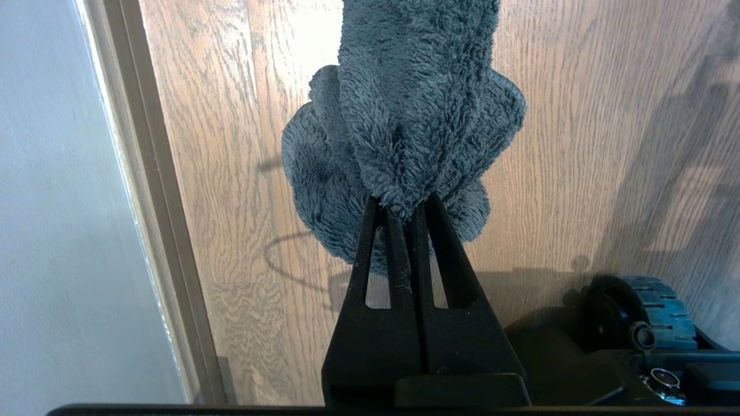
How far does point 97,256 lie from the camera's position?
40.3 centimetres

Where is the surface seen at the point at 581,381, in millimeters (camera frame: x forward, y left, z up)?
(409, -228, -184)

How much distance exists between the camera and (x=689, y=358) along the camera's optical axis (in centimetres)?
40.4

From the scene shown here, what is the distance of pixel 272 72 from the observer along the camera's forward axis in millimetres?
459

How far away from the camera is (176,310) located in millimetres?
531

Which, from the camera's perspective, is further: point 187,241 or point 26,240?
point 187,241

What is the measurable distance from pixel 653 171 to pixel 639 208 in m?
0.056

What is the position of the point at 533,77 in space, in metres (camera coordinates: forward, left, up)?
(0.461, -0.197, 0.166)

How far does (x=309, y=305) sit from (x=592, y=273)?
17.37 inches

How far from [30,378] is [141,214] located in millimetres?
191

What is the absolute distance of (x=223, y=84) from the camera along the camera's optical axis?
0.464 meters

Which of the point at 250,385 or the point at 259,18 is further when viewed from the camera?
the point at 250,385

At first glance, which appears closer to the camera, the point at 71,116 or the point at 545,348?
the point at 71,116

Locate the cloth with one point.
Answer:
(404, 116)

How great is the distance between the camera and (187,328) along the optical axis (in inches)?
21.94

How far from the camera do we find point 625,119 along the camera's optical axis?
18.95 inches

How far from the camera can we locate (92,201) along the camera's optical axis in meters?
0.393

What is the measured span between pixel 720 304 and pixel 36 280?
897mm
